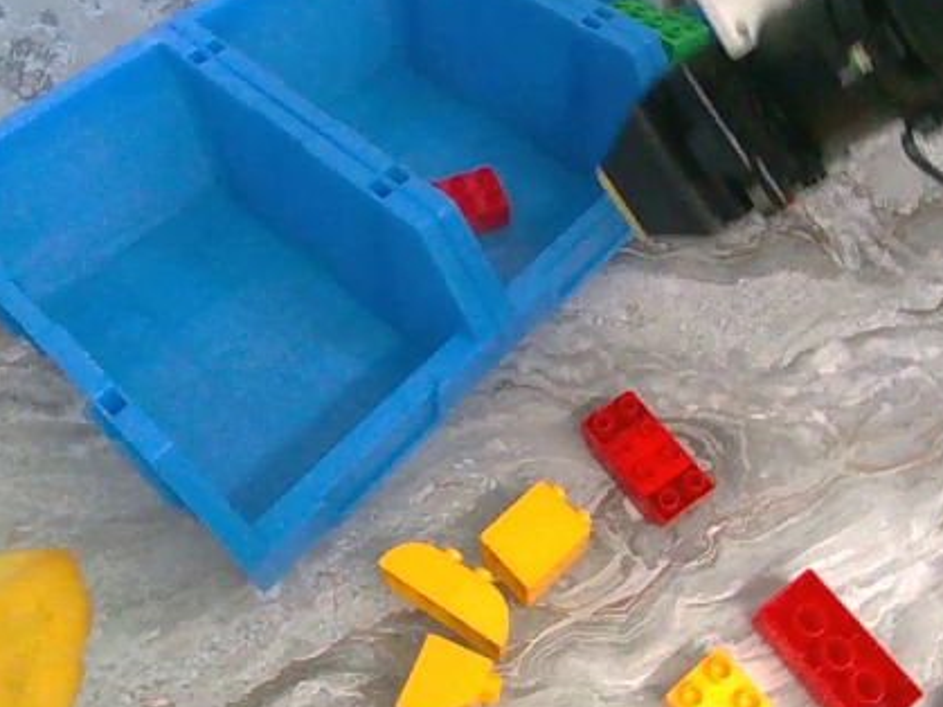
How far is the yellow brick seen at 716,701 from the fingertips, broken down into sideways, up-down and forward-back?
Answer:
right by 8.1 cm / down by 24.5 cm / forward by 17.9 cm
